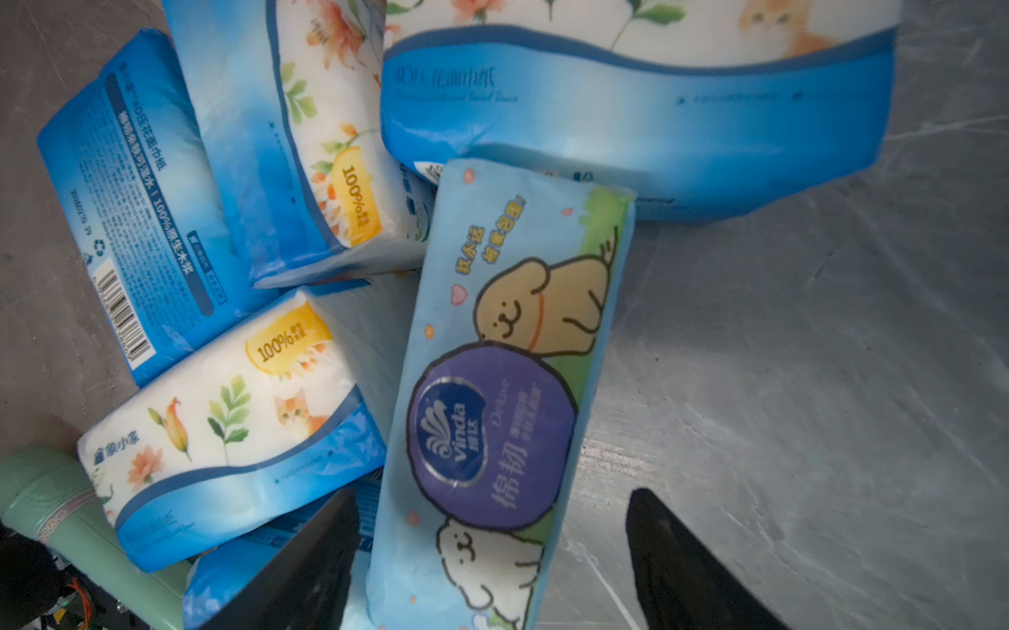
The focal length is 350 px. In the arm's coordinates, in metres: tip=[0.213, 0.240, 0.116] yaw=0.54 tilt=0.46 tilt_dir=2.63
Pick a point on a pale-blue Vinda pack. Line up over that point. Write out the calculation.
Pale-blue Vinda pack: pixel (492, 382)
Going straight down, the gripper lands at: (497, 509)
Offset right in the picture ≈ -0.002 m
Offset up in the picture ≈ 0.032 m
Picture right, in the arm's axes = (cos(yaw), sin(yaw)) = (cos(0.54), sin(0.54)) = (0.858, 0.514)
Picture up, in the arm's axes = (-sin(yaw), cos(yaw)) = (-0.514, 0.858)
Move = offset right × picture right + offset up × picture up = -0.002 × (0.858, 0.514) + 0.032 × (-0.514, 0.858) = (-0.018, 0.026) m
Target = tip + move = (0.213, 0.240) + (-0.018, 0.026) = (0.195, 0.266) m
Distance to move = √((-0.018)² + 0.026²) = 0.032 m
Lined up to begin with (within 0.02 m)? 0.032 ≥ 0.02, so no
